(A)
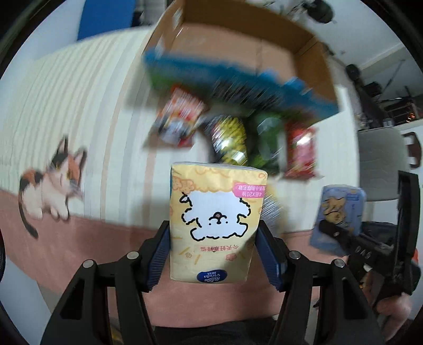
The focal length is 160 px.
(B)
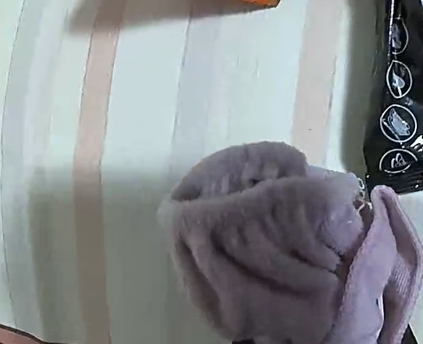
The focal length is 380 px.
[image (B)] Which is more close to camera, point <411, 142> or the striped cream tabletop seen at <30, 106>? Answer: Point <411, 142>
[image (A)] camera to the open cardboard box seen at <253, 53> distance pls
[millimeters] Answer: About 294 millimeters
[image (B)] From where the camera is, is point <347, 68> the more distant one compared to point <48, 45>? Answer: No
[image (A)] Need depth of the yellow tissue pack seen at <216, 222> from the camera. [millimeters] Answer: About 103 millimeters
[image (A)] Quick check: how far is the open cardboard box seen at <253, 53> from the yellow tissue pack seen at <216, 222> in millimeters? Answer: About 398 millimeters
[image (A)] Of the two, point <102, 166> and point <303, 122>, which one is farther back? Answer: Point <303, 122>
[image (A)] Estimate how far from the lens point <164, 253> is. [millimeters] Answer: About 93 millimeters
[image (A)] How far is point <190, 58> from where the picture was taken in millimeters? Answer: About 159 millimeters
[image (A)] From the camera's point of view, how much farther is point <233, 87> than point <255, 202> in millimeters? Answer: About 109 millimeters
